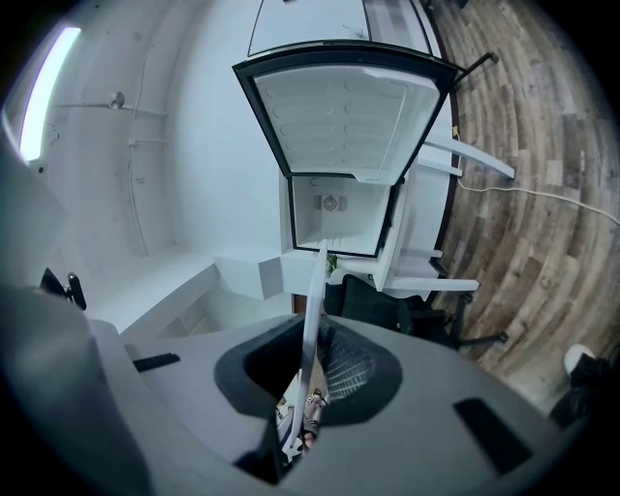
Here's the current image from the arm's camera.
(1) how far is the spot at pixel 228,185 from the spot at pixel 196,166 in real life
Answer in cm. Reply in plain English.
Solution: The distance separating the spot at pixel 196,166 and the spot at pixel 228,185 is roughly 49.6 cm.
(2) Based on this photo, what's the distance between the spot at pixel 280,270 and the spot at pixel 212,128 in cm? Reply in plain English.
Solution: Going straight from the spot at pixel 280,270 to the spot at pixel 212,128 covers 145.1 cm.
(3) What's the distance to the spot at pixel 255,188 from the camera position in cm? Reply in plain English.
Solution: The distance from the camera to the spot at pixel 255,188 is 107.5 cm.
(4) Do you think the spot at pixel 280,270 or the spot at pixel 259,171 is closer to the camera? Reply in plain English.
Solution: Between the spot at pixel 280,270 and the spot at pixel 259,171, the lens is nearest to the spot at pixel 259,171.
